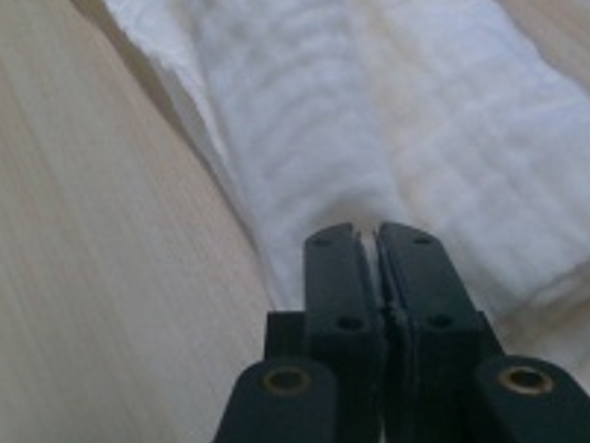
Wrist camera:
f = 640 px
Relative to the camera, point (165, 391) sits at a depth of 119 mm.
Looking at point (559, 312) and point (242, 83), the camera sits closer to point (559, 312).
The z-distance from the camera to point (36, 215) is 146 mm.
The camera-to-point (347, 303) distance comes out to 79 mm.
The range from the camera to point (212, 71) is 134 mm.
